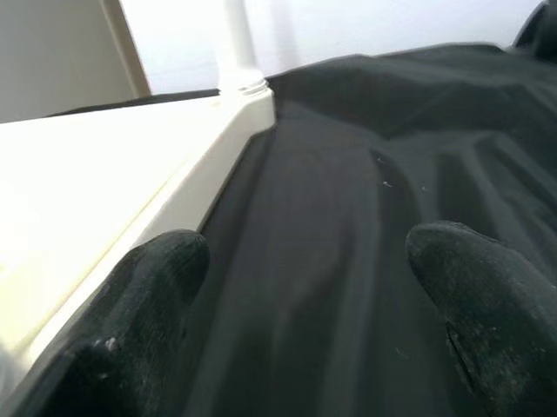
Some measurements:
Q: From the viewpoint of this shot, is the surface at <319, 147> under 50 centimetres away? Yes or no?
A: Yes.
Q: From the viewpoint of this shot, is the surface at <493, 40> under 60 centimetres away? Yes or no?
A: Yes.
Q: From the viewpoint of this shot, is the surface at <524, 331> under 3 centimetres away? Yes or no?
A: No.
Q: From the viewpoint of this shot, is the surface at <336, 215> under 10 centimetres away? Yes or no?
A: No.
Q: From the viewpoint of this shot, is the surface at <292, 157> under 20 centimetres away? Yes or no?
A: No.
